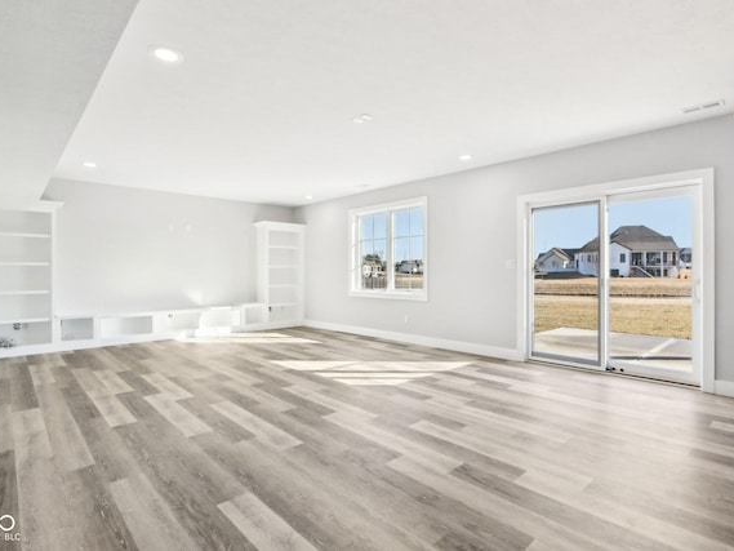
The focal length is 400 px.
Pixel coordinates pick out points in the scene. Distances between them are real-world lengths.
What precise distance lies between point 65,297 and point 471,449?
6491 millimetres

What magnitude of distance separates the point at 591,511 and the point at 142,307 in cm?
709

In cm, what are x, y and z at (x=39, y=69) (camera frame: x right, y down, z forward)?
(-172, -109, 215)

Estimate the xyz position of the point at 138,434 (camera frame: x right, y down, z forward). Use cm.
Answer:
(-163, 113, 291)

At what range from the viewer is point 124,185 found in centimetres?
675

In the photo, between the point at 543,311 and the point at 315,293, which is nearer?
the point at 543,311

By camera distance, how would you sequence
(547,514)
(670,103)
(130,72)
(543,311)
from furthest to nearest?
(543,311) → (670,103) → (130,72) → (547,514)

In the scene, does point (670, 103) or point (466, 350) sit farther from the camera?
point (466, 350)

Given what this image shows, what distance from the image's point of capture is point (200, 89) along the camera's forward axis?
10.5 feet

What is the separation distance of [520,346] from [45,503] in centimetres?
477

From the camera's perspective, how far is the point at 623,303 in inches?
181

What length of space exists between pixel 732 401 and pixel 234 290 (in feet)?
24.9

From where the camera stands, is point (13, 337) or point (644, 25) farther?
point (13, 337)

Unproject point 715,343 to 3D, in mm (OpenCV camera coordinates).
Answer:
(3319, 651, 3771)

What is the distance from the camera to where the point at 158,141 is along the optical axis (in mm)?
4464

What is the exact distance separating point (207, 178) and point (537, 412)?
18.3ft

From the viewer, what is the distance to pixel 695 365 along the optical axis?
4.04 meters

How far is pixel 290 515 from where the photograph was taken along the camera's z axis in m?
1.93

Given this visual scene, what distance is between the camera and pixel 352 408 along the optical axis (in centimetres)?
344

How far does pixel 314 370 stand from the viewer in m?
4.73

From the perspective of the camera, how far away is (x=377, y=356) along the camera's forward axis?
551 centimetres

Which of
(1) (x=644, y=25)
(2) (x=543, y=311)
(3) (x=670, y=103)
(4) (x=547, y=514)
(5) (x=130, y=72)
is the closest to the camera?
(4) (x=547, y=514)

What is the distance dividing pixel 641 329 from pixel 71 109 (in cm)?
577
